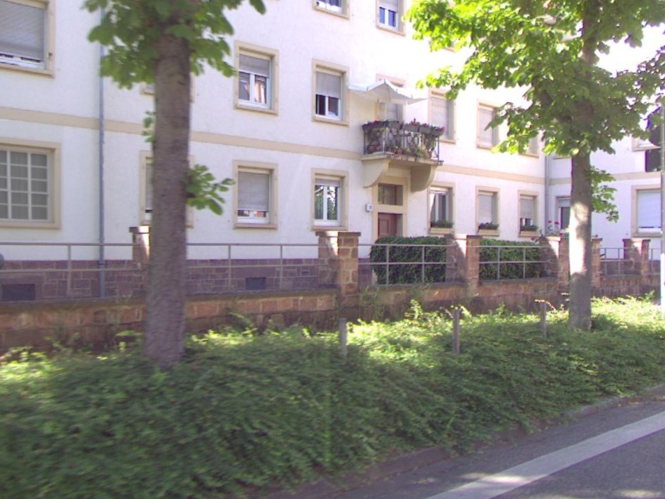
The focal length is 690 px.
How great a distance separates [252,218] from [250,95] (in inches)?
122

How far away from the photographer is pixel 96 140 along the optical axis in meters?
14.9

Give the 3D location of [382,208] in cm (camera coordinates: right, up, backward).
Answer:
(148, 123, -2158)

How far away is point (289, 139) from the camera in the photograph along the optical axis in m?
18.9

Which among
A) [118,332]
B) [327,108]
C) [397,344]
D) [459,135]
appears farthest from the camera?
[459,135]

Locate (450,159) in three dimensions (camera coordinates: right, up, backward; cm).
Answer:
(388, 290, -2398)

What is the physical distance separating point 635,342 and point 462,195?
51.9 feet

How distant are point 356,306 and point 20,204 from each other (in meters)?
7.49

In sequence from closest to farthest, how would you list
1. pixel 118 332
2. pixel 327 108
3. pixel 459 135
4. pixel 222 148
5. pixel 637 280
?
pixel 118 332 → pixel 222 148 → pixel 637 280 → pixel 327 108 → pixel 459 135

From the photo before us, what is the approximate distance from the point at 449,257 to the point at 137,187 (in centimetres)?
710

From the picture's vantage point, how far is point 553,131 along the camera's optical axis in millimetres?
8934

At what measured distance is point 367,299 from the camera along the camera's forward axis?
39.8 ft

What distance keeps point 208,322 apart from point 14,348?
279 centimetres

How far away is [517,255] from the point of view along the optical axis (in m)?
16.4

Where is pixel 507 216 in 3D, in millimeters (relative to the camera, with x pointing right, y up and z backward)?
(6309, 1158, -26479)

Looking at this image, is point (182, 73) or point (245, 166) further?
point (245, 166)

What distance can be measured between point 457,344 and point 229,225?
1154cm

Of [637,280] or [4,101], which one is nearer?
[4,101]

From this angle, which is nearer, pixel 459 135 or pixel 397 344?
pixel 397 344

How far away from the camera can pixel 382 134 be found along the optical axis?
21.7 m

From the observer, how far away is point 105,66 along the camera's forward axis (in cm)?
460

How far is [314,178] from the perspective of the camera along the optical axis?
1952cm

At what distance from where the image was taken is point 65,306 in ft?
27.1
